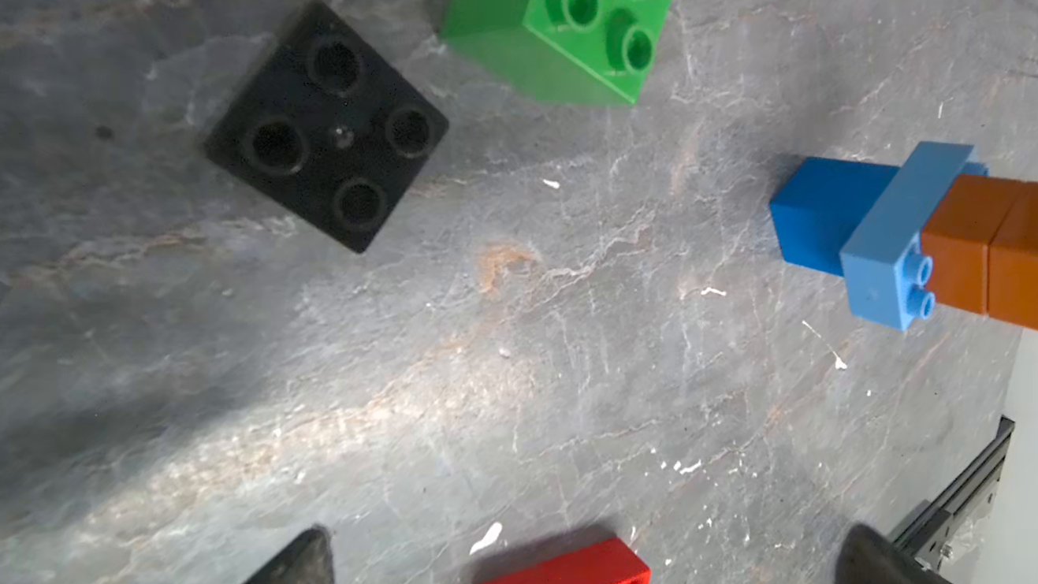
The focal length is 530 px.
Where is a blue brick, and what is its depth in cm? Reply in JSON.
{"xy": [888, 269], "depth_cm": 17.6}
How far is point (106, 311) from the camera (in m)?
0.097
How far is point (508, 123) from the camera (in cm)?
14.0
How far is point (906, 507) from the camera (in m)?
0.435
